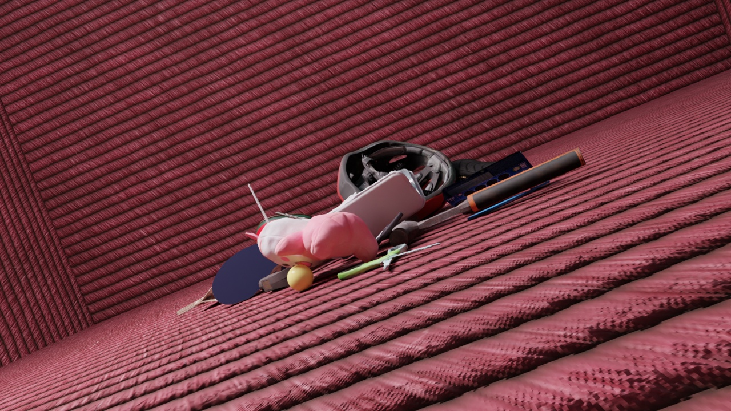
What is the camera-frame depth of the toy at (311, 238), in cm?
84.8
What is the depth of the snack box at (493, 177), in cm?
91.0
